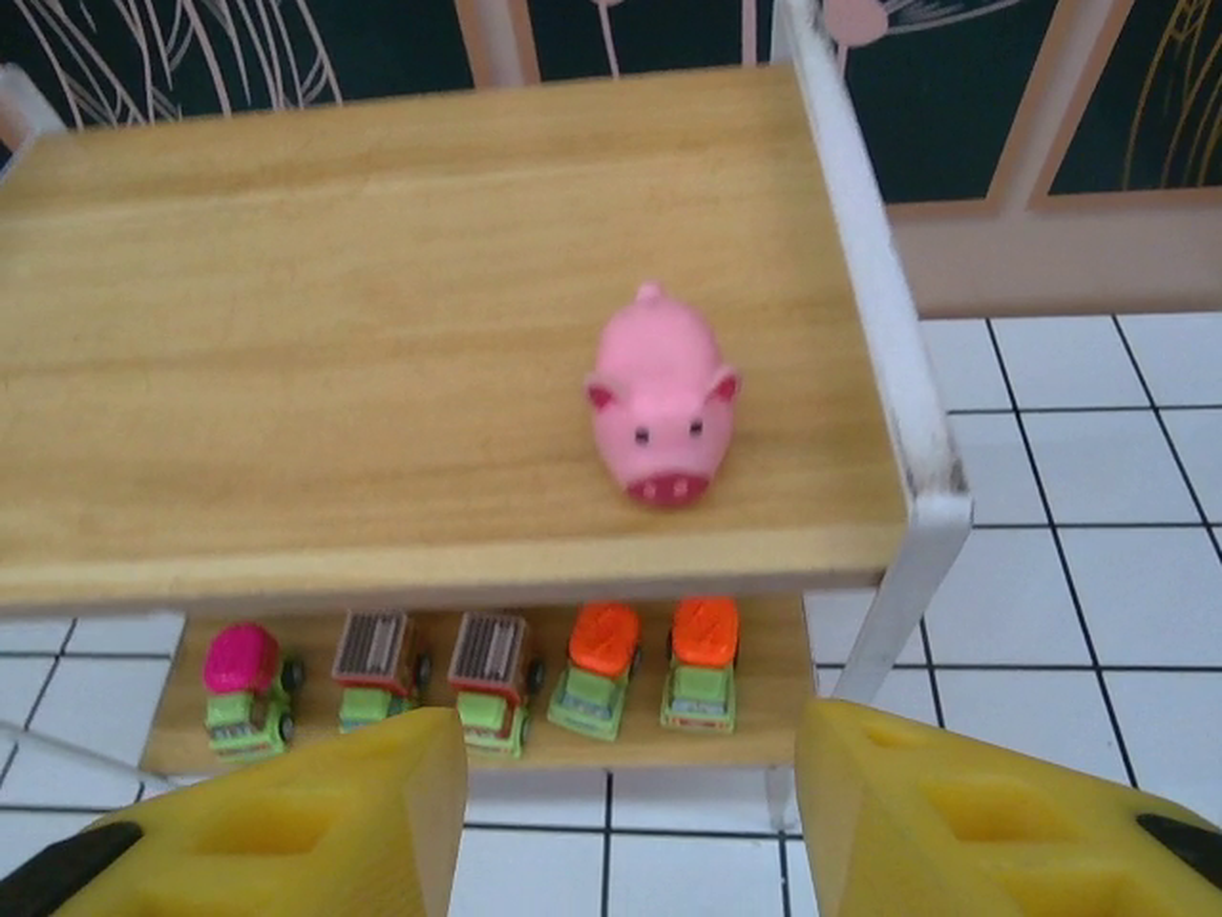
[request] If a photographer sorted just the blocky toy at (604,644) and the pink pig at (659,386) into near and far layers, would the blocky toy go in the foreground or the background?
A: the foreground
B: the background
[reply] B
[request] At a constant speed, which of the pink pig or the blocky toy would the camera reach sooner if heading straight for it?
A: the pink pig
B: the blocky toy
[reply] A
